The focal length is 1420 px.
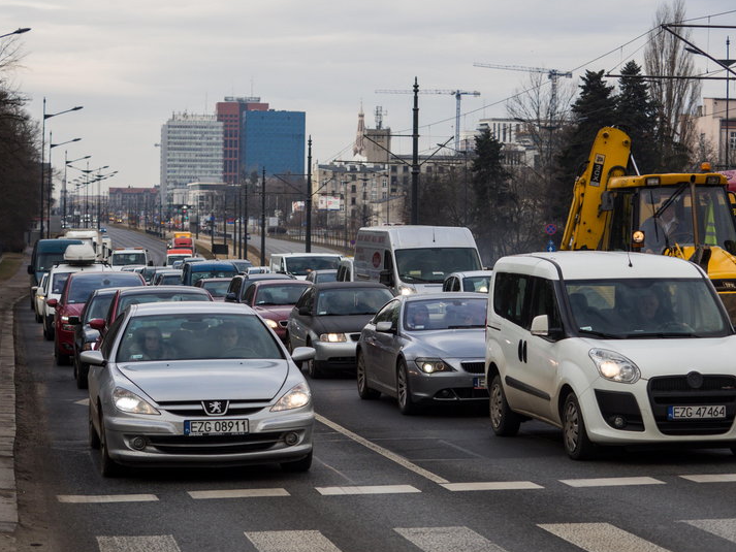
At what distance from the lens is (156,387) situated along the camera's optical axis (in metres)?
11.1

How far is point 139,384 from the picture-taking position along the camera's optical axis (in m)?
11.2

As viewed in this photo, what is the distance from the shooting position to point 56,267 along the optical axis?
3959 cm

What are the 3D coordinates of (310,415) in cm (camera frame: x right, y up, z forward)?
(-46, -111, 1127)

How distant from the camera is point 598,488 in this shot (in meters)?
10.7

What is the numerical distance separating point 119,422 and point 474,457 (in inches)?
134

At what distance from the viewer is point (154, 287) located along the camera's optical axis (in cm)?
2101

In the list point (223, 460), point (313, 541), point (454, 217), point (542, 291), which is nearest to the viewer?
point (313, 541)

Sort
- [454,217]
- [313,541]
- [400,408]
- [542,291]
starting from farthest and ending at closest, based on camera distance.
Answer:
[454,217] → [400,408] → [542,291] → [313,541]

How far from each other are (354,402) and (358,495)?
26.4 ft

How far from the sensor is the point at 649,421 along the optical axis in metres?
11.6

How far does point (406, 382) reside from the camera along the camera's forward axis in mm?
16684

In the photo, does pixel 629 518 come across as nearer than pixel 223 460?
Yes

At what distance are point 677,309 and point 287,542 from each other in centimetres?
546

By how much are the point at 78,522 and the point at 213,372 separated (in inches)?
90.1

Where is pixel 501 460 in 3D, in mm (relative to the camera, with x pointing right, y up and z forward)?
(1172, -1626, 12464)

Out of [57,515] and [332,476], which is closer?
[57,515]

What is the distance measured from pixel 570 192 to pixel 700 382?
60.8 metres

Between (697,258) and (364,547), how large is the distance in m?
12.0

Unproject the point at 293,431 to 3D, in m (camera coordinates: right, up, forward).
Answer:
(-0.58, -1.23, 11.15)

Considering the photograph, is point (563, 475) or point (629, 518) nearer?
point (629, 518)

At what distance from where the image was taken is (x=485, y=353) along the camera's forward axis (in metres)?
15.9

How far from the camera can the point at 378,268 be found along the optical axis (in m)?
34.0
